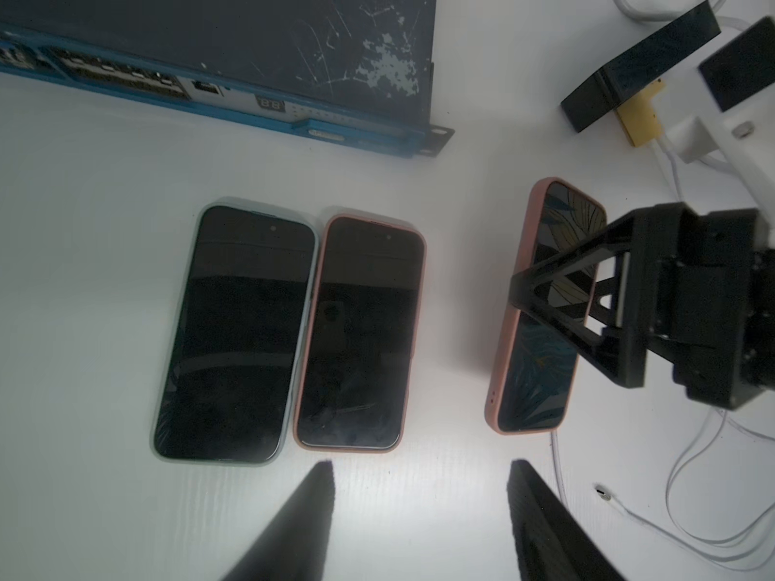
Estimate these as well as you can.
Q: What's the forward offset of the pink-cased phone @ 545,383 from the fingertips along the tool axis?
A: Along where the gripper points, the separation between its tips and the pink-cased phone @ 545,383 is 0.095 m.
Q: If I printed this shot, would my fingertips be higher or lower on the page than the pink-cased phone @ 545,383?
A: The fingertips are lower in the shot.
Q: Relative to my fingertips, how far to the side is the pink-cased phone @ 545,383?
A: The lateral offset of the pink-cased phone @ 545,383 from the gripper fingertips is 0.079 m right.
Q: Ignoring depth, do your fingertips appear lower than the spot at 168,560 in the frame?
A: No.
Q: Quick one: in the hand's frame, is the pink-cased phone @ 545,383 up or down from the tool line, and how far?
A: The TCP, moving up or down in the gripper frame to center on the pink-cased phone @ 545,383, needs to go 0.054 m down.
